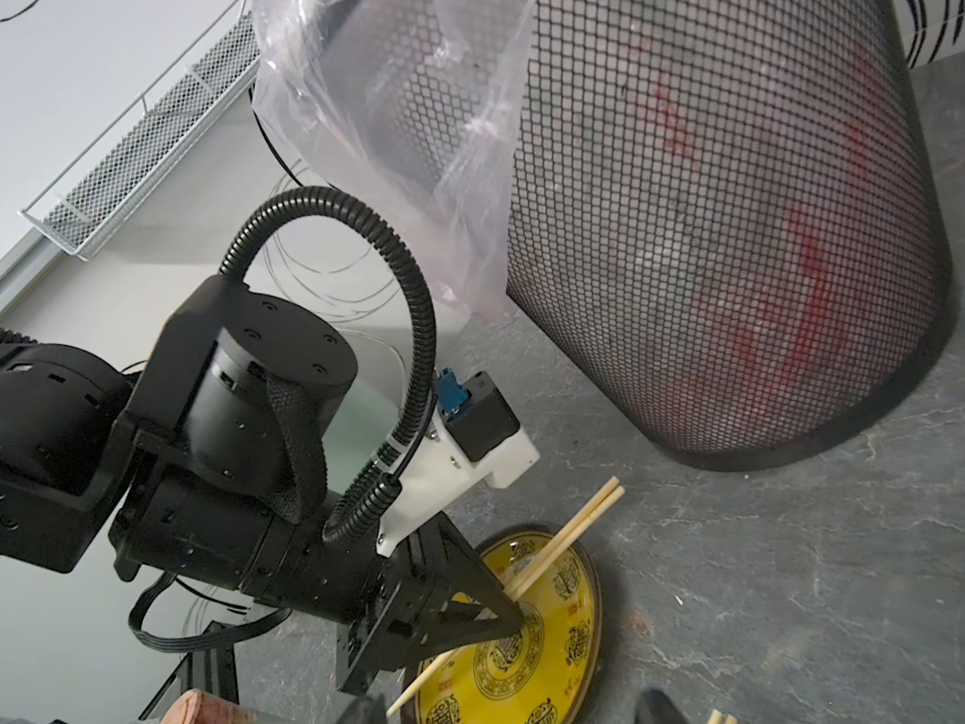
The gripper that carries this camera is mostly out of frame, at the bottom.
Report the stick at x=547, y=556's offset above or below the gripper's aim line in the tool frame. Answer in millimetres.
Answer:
down 130 millimetres
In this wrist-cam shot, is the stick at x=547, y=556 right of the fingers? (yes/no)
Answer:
yes
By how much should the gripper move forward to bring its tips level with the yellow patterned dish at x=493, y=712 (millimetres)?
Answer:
140 millimetres
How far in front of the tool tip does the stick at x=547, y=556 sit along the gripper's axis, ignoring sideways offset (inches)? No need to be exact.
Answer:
7 inches
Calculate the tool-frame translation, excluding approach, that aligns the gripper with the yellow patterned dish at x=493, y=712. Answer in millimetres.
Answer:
left 10 millimetres, down 191 millimetres
